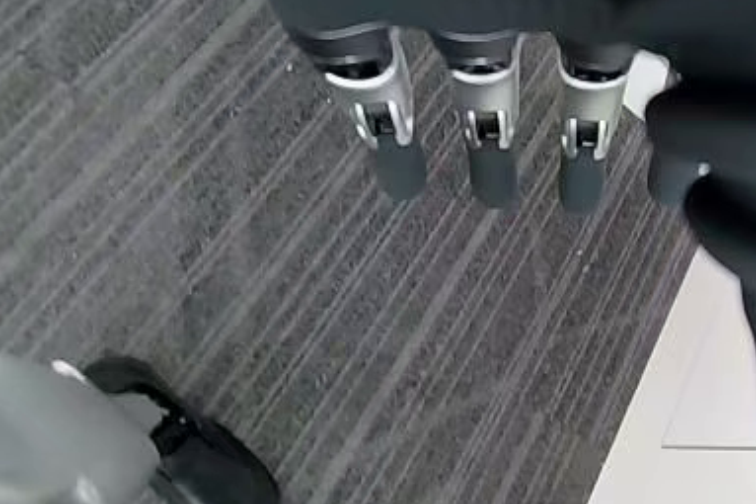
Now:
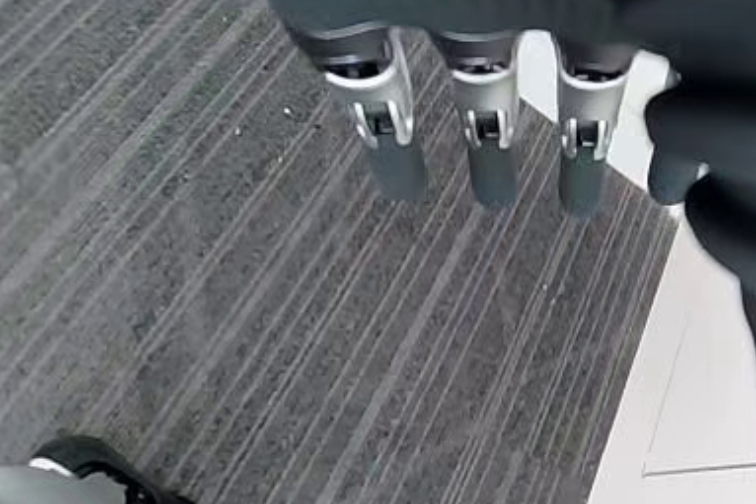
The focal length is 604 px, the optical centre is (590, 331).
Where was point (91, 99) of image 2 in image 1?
[149, 22]
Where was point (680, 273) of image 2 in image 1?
hidden
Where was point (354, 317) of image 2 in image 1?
[391, 266]
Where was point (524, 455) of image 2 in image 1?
[544, 417]
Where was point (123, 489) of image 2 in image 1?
[162, 412]
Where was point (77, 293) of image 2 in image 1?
[128, 217]
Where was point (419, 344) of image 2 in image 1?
[452, 298]
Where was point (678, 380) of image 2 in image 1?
[703, 357]
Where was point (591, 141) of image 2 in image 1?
on the gripper
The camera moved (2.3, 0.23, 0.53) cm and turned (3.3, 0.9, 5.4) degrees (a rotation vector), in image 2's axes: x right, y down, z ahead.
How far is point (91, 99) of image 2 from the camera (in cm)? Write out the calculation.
In image 1: (149, 22)
Lens distortion: small
With the camera's turn undone = (149, 22) rotated by (-3.3, -0.9, -5.4) degrees = (120, 103)
Parallax in x = 120 - 91 = 29 px
Pixels from centre = 120 - 590 = -470 px
Depth = (focal length × move right - pixels from centre × move ahead) / parallax = (604 × 2.3 - (-470) × 0.53) / 29 = (1389.2 - (-249.1)) / 29 = 1638.3 / 29 = 56.5 cm
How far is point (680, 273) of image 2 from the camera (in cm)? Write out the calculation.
In image 1: hidden, so can't triangulate
Depth ≈ 80.1 cm
